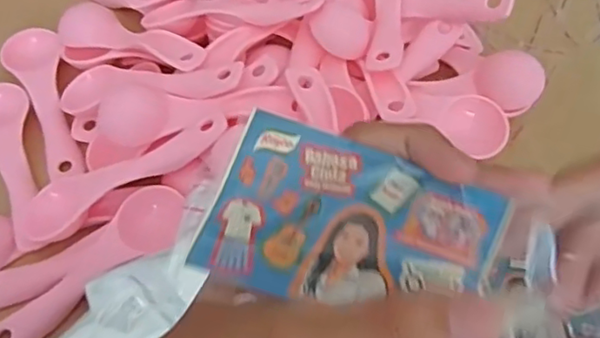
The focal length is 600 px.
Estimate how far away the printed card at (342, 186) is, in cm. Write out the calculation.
Edge pixels: (223, 181), (486, 275)
Actual size across the line of sight: about 9.0 cm
Size in pixels = sqrt((486 - 223)^2 + (275 - 181)^2) = 279 px
Distance = focal length * actual size / size in pixels = 600 * 9.0 / 279 = 19.4 cm
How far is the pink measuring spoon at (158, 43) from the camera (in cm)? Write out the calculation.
Edge pixels: (59, 21), (206, 53)
Actual size across the line of sight: about 8.7 cm
Size in pixels = sqrt((206 - 59)^2 + (53 - 21)^2) = 150 px
Distance = focal length * actual size / size in pixels = 600 * 8.7 / 150 = 34.8 cm
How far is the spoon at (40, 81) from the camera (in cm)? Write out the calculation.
Edge pixels: (24, 29), (62, 176)
Actual size across the line of sight: about 8.9 cm
Size in pixels = sqrt((62 - 24)^2 + (176 - 29)^2) = 152 px
Distance = focal length * actual size / size in pixels = 600 * 8.9 / 152 = 35.1 cm
